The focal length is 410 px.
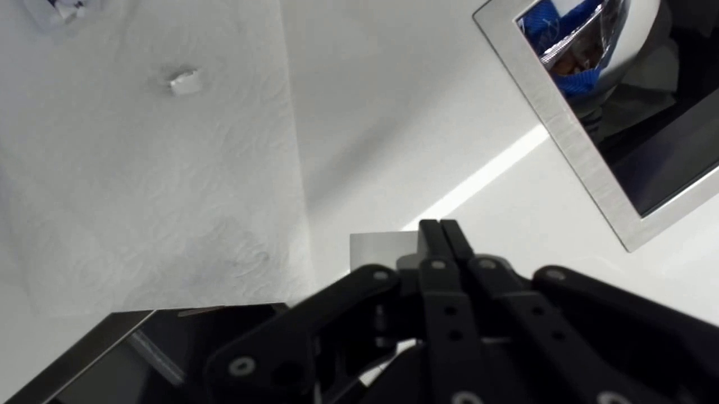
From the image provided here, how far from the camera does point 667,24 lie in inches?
18.41

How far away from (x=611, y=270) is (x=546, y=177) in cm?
8.4

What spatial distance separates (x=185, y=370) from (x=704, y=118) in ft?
1.37

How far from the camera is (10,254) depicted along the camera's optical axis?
10.25 inches

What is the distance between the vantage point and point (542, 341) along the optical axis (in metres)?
0.09

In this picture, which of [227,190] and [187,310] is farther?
[187,310]

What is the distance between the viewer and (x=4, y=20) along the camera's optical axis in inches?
8.82

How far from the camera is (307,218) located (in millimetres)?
262

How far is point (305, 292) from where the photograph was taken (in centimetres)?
27.6

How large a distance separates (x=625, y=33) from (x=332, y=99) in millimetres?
308

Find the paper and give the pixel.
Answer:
(381, 249)

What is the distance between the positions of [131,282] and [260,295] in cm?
8.4

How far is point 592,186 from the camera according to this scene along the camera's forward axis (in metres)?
0.26

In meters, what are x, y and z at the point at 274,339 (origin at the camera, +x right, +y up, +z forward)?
(-0.020, -0.031, 0.093)

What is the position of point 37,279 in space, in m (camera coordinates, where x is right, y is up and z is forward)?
(-0.209, -0.049, 0.265)

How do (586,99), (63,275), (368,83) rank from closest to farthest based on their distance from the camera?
1. (368,83)
2. (63,275)
3. (586,99)

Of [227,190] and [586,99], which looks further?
[586,99]

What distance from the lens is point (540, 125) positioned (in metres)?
0.25
